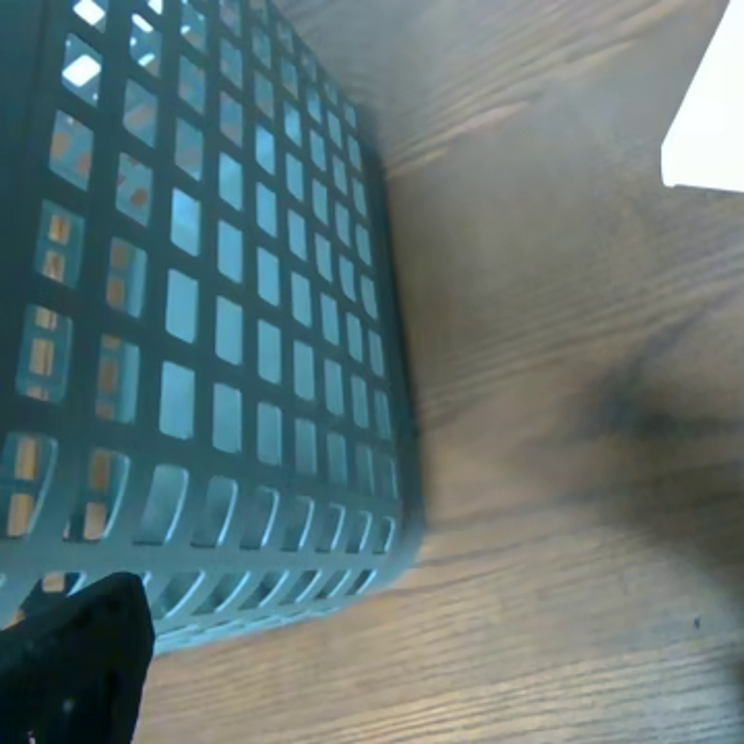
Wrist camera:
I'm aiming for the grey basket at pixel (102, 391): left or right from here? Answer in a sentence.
Relative to the gripper, the grey basket is on the left.
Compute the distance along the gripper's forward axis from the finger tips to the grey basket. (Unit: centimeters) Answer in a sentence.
For the fingertips to be even with the grey basket, the arm must advance 9.5 centimetres.
